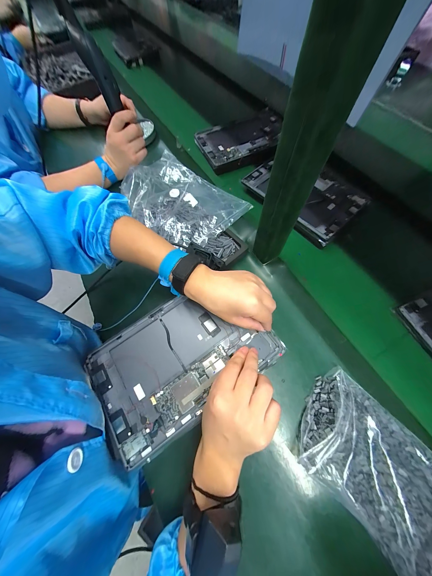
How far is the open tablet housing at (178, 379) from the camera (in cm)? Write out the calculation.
Edge pixels: (112, 454), (271, 332)
Physical size: about 30.4 cm
Size in pixels = sqrt((271 - 112)^2 + (454 - 332)^2) = 200 px
Focal length: about 190 px
Depth = focal length * physical size / size in pixels = 190 * 30.4 / 200 = 28.9 cm
